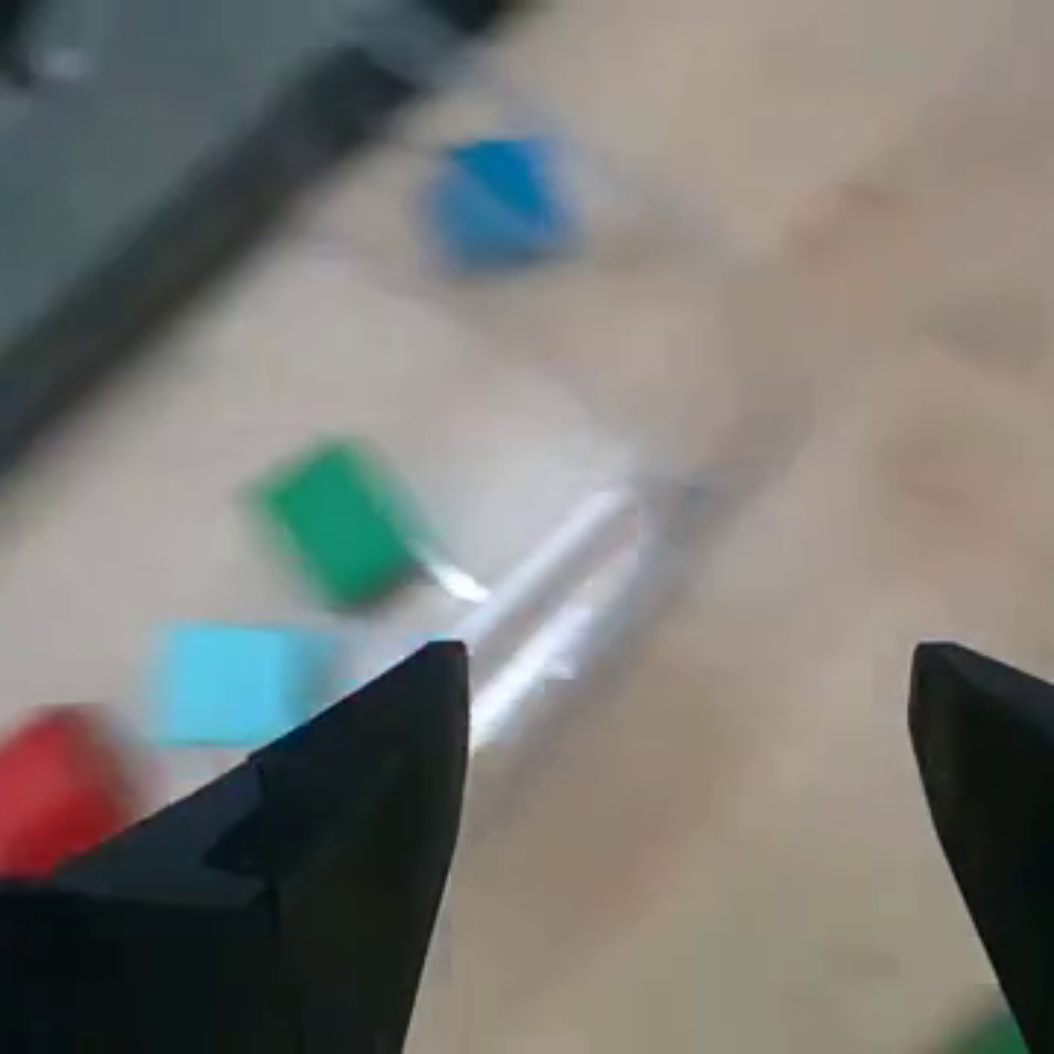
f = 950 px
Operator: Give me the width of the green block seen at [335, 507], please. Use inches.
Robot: 1.2 inches
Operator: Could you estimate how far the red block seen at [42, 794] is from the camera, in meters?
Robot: 0.229 meters
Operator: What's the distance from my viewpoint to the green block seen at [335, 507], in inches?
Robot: 9.5 inches
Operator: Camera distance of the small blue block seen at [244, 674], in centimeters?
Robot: 23.4 centimeters
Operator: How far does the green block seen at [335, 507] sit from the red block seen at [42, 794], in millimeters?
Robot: 99 millimeters
